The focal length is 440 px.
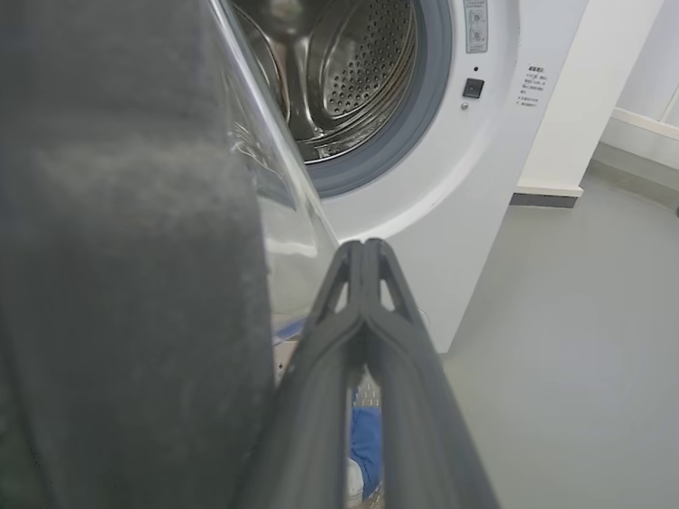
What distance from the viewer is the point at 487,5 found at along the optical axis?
1.462ft

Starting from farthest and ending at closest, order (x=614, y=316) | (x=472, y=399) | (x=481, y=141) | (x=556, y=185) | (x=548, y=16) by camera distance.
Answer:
(x=556, y=185) → (x=614, y=316) → (x=472, y=399) → (x=481, y=141) → (x=548, y=16)

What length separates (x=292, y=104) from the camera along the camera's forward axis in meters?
0.864

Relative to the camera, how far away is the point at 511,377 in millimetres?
792

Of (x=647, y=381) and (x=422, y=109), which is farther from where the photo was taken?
(x=647, y=381)

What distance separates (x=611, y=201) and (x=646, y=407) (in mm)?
956

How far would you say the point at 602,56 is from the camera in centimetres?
109.6

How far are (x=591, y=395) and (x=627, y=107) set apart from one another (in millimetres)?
1542

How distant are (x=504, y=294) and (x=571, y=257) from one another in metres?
0.314

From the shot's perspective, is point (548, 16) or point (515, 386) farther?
point (515, 386)

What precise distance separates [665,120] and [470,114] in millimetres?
1735

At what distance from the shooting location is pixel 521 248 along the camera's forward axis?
1154 millimetres

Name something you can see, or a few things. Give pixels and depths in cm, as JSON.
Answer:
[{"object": "white pillar", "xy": [575, 92], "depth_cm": 114.8}]

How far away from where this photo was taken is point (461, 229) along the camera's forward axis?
60.6cm

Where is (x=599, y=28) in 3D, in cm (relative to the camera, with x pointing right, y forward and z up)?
(68.0, 104.9, 59.5)

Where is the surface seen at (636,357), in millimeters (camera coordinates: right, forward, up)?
(613, 866, -215)

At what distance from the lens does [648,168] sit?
1692 millimetres

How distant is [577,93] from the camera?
1.149 meters
